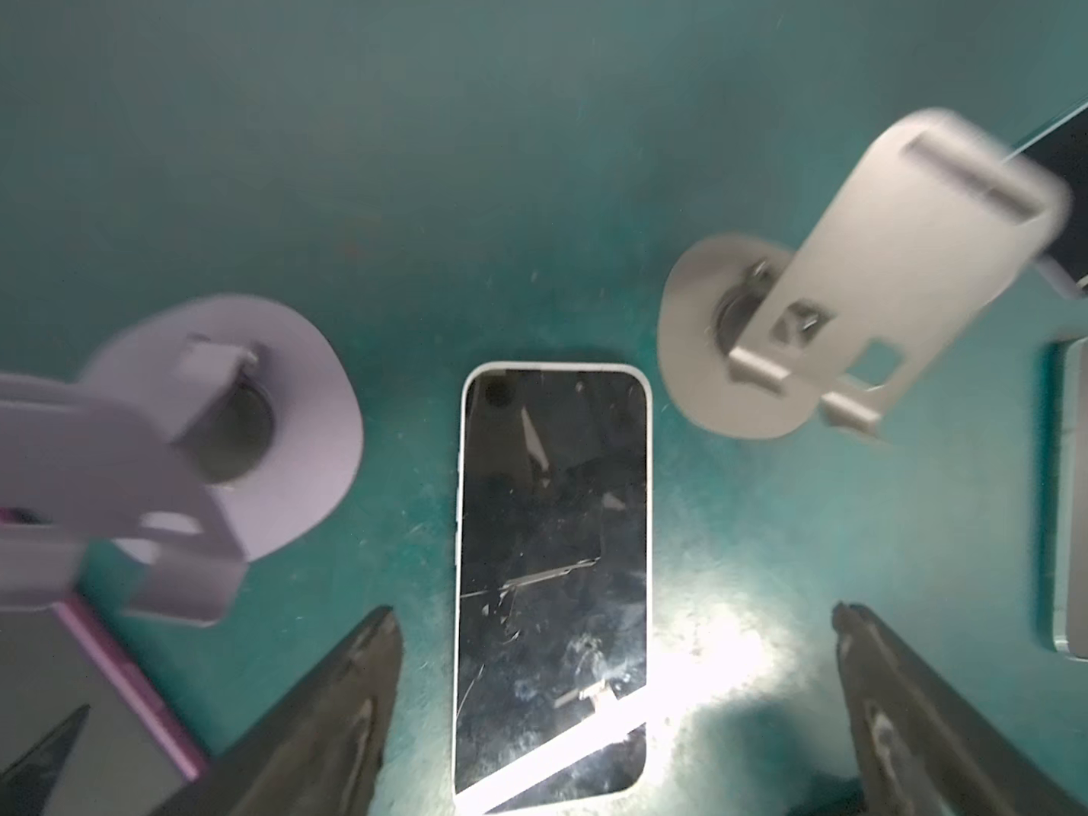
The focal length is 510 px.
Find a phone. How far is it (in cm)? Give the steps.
Position in the image: (551, 641)
Endpoints: (457, 589), (649, 592)
Apparent size = sqrt((649 - 457)^2 + (592 - 589)^2) = 192 px
Physical size: about 7.3 cm
Depth = focal length * physical size / apparent size = 510 * 7.3 / 192 = 19.4 cm
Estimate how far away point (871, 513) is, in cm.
23.1
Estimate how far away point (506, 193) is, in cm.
20.7
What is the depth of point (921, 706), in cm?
7.3
